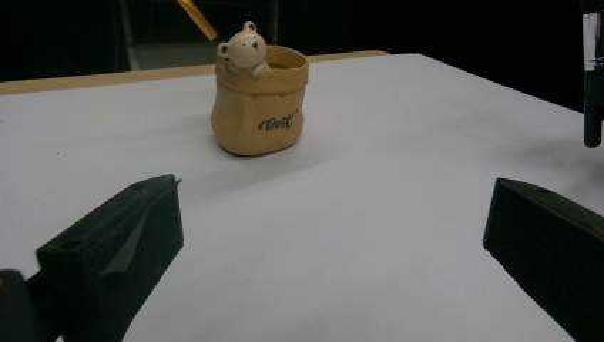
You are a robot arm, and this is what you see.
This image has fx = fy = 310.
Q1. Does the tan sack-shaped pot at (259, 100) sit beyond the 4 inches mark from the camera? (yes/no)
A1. Yes.

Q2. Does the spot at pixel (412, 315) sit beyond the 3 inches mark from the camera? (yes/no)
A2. Yes.

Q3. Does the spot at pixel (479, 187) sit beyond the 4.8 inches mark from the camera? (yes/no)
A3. Yes.

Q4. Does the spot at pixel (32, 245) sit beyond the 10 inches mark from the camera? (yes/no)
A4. No.

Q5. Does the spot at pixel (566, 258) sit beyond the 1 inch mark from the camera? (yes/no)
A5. Yes.

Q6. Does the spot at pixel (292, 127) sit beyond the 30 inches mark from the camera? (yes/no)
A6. No.

